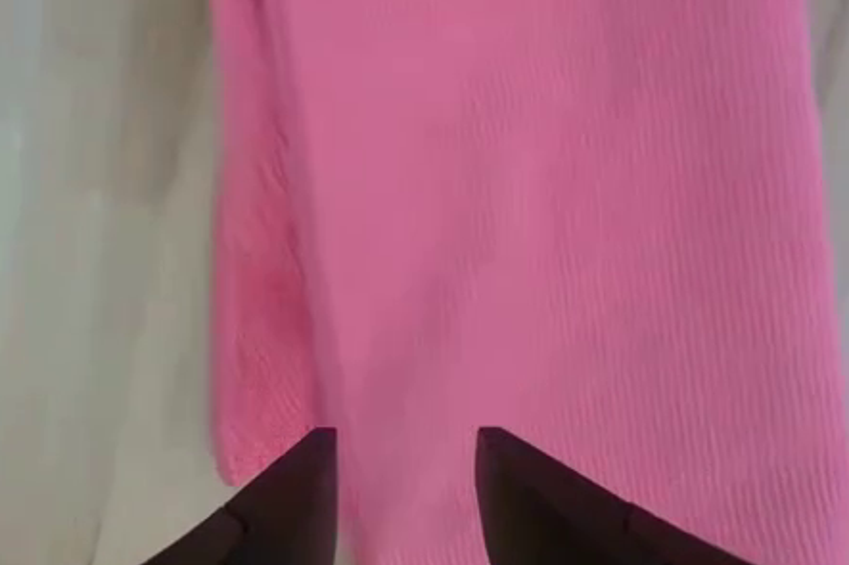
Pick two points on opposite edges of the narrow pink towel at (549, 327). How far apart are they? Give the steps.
Physical size ≈ 15.8 cm
Edges: (219, 329), (834, 326)
Size in pixels = √((834 - 219)² + (329 - 326)²) = 615 px
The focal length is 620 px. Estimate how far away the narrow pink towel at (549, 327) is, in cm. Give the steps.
Depth = focal length × physical size / size in pixels = 620 × 15.8 / 615 = 15.9 cm
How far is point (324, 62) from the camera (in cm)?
16.0
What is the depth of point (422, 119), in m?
0.161
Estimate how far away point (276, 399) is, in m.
0.174
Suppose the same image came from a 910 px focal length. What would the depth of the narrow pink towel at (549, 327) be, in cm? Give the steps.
Depth = focal length × physical size / size in pixels = 910 × 15.8 / 615 = 23.4 cm
